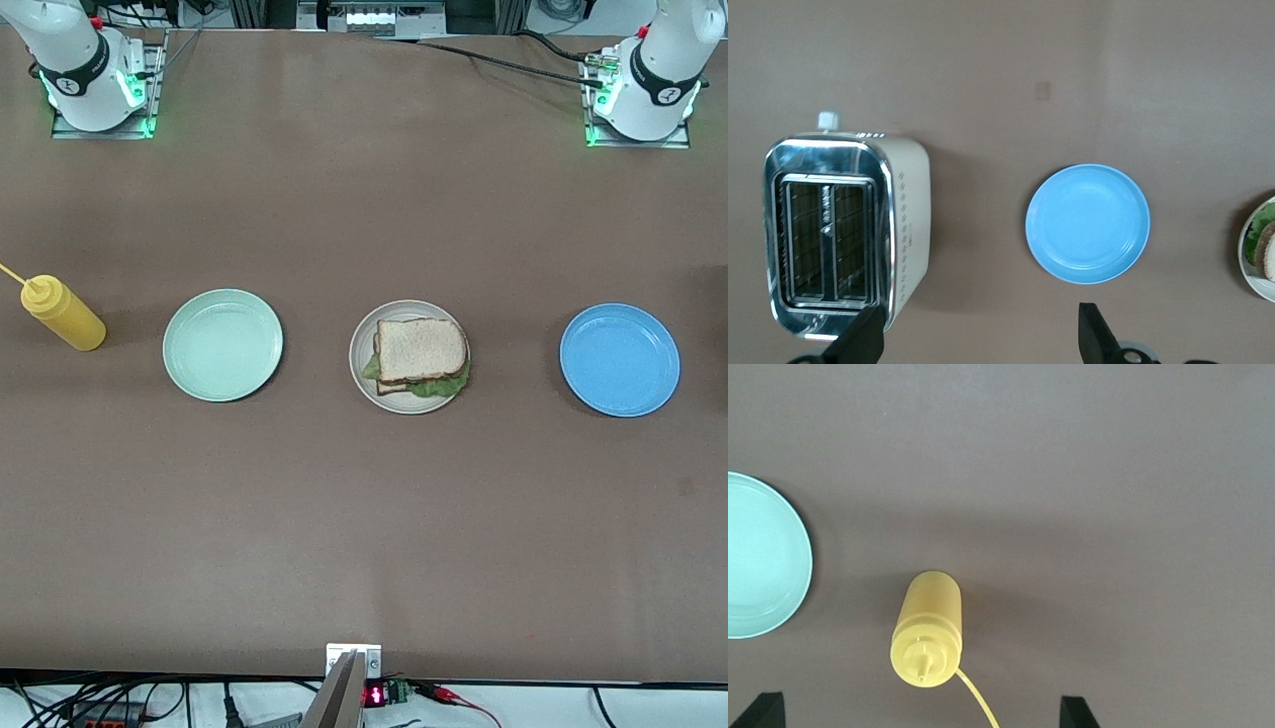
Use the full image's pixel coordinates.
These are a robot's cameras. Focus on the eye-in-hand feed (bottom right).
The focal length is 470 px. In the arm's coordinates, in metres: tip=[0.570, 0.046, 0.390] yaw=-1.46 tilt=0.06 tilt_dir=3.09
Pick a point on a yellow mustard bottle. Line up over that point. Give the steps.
Yellow mustard bottle: pixel (926, 628)
Spot straight below the gripper: (948, 529)
Error right in the image ≈ -0.017 m
Error up in the image ≈ -0.061 m
Image right, in the arm's axes = (cos(yaw), sin(yaw)) = (cos(-1.46), sin(-1.46)) = (0.111, -0.994)
Image up, in the arm's axes = (-sin(yaw), cos(yaw)) = (0.994, 0.111)
Move = error right × image right + error up × image up = -0.017 × (0.111, -0.994) + (-0.061) × (0.994, 0.111) = (-0.063, 0.010) m
Target = tip + move = (0.570, 0.046) + (-0.063, 0.010) = (0.507, 0.056) m
Length of the move = √((-0.063)² + 0.010²) = 0.064 m
Already lined up (within 0.02 m)? 0.064 ≥ 0.02, so no
